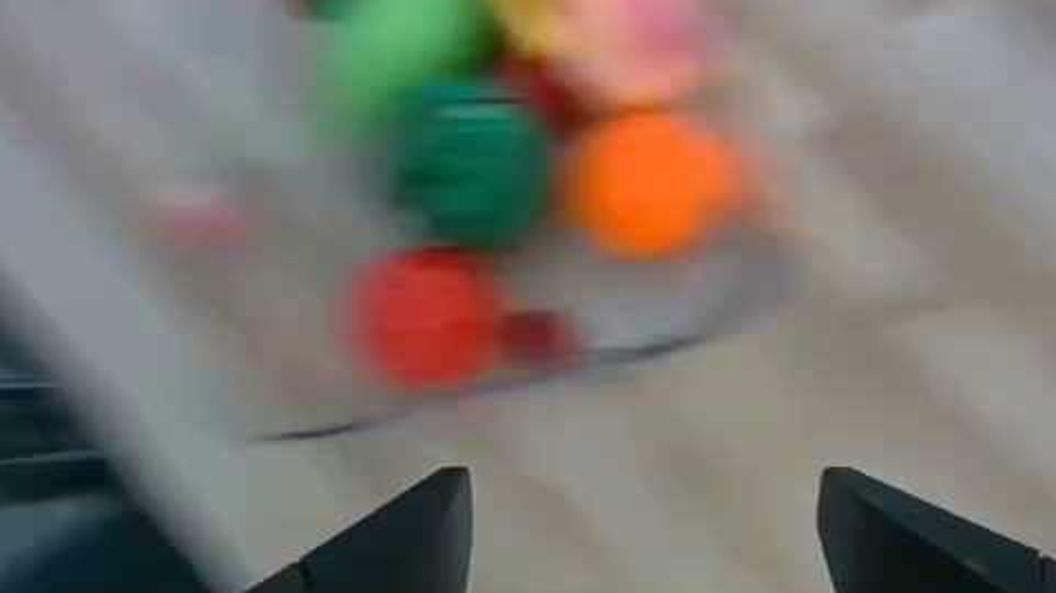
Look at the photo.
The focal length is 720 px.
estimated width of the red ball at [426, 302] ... 0.05 m
